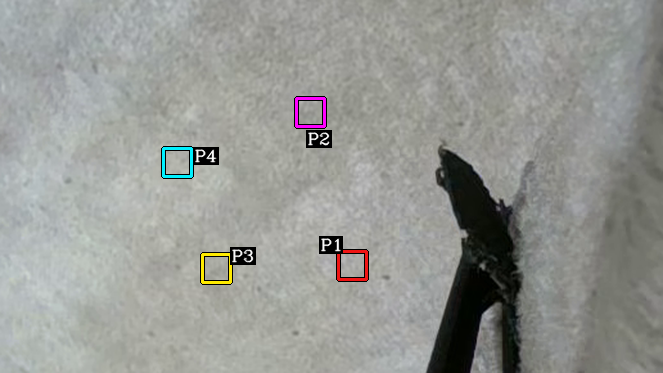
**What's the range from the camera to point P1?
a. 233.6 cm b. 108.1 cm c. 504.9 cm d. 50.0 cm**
d

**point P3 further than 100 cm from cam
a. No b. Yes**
a

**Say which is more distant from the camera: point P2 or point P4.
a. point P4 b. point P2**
a

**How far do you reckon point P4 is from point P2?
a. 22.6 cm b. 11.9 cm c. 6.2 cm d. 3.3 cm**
b

